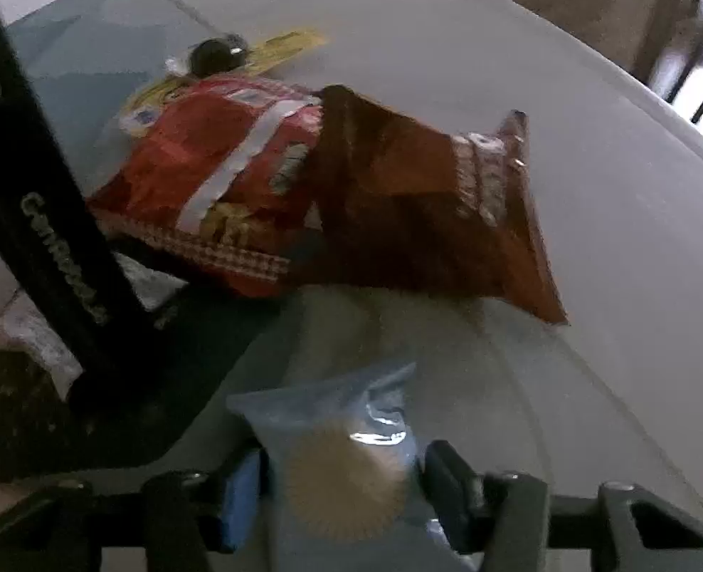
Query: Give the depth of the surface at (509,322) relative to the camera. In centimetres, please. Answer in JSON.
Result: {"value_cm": 19.4}
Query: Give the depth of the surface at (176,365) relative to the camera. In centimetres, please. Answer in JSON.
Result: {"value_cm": 18.4}
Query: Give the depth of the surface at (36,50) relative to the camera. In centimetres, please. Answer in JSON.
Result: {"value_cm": 31.6}
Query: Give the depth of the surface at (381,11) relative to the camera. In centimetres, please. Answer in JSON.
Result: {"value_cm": 31.6}
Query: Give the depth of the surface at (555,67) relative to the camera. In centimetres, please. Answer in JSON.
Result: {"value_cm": 28.6}
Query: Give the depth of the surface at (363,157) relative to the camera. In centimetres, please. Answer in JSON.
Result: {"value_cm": 17.9}
